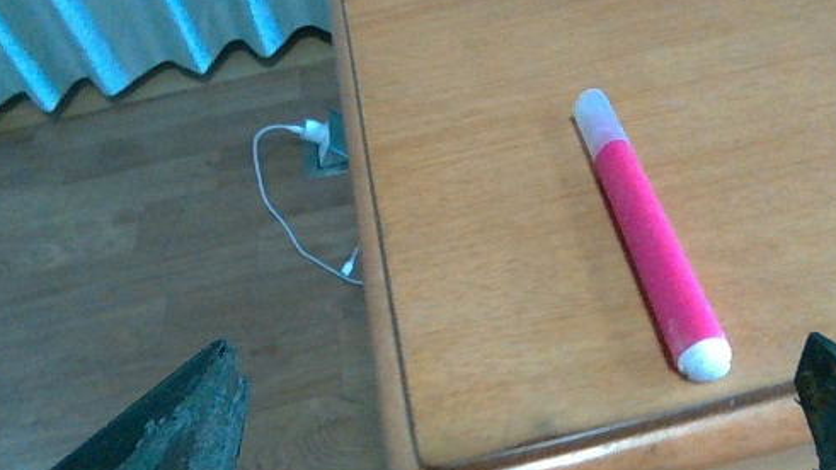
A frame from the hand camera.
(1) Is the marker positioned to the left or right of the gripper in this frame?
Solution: right
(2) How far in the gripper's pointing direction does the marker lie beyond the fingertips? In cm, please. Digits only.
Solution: 11
